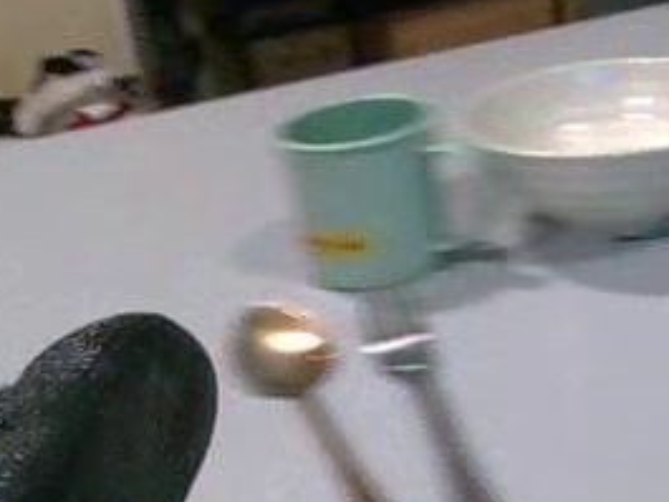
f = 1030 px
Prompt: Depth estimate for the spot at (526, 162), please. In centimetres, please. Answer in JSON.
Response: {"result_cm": 48.9}

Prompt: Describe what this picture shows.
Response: A slightly blurry view of a pale tabletop with a green mug, a whitish bowl, a gold-coloured spoon and a fork, with a dark gripper finger at the lower left.

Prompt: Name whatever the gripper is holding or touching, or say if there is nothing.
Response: nothing

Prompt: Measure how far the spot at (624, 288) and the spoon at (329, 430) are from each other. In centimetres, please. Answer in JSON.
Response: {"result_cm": 16.2}

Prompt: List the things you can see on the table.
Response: green mug, white bowl, spoon, fork

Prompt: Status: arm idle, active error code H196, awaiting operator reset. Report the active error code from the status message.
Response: H196

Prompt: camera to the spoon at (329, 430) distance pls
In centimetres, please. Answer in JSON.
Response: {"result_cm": 42.2}

